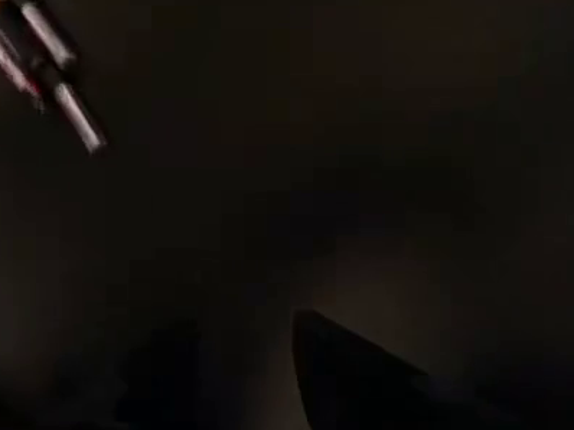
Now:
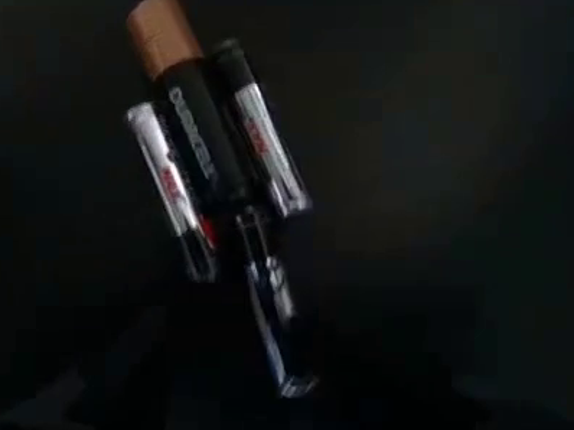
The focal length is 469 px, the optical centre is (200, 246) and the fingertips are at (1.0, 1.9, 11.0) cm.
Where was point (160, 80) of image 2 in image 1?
out of view
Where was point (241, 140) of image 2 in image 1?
[30, 35]
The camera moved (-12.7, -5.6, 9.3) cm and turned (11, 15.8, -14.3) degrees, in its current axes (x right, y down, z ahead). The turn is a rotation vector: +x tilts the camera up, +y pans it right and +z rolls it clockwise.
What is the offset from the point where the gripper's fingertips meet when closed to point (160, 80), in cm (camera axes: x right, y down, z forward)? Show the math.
Match in image 1: out of view, so can't triangulate
Depth by eye ~ 11.2 cm
Right of the camera = (x - centre x) * depth / focal length = (160 - 200) * 11.2 / 469 = -1.0 cm
Down from the camera = (y - centre y) * depth / focal length = (80 - 246) * 11.2 / 469 = -4.0 cm
Offset = (right, down, depth) - fingertips = (-1.0, -4.0, 11.2) - (1.0, 1.9, 11.0) = (-2.0, -5.9, 0.2) cm
If I closed now, would that point be between the fingertips? no
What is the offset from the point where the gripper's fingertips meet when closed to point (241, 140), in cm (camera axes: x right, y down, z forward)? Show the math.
Match in image 1: (30, 35)
Lens distortion: small
Corrected for the turn = (30, 35) rotated by (-11, -15.8, 14.3) degrees = (-61, 63)
Disparity in x = -61 - 241 = -302 px
Pixels from centre = -61 - 200 = -261 px
Depth = (focal length * move right - pixels from centre * move ahead) / disparity = (469 * (-12.7) - (-261) * 9.3) / (-302) = (-5956.3 - (-2427.3)) / (-302) = -3529 / (-302) = 11.7 cm
Right of the camera = (x - centre x) * depth / focal length = (241 - 200) * 11.7 / 469 = 1.0 cm
Down from the camera = (y - centre y) * depth / focal length = (140 - 246) * 11.7 / 469 = -2.6 cm
Offset = (right, down, depth) - fingertips = (1.0, -2.6, 11.7) - (1.0, 1.9, 11.0) = (0.0, -4.5, 0.7) cm
If I closed now, would that point be between the fingertips? no
